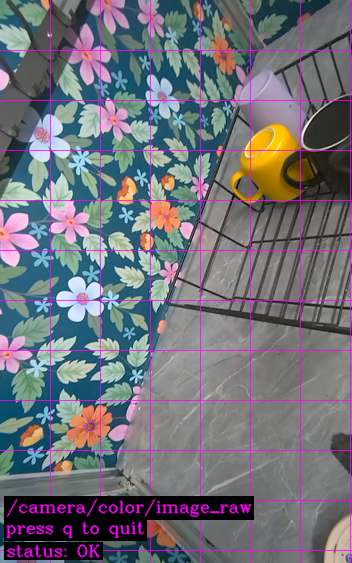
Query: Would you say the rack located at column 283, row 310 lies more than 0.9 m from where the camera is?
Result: no
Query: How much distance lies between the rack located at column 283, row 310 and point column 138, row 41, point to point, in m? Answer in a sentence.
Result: I'd say 0.641 m.
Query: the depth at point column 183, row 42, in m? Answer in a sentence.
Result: It's about 0.697 m away.
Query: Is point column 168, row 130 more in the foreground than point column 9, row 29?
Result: no
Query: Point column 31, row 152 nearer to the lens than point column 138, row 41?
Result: yes
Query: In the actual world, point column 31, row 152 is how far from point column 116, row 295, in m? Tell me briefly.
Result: Close to 0.295 m.
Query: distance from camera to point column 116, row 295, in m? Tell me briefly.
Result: 0.592 m.
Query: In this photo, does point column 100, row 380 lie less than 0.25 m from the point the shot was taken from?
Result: no
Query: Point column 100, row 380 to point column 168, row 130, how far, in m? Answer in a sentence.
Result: That's roughly 0.596 m.
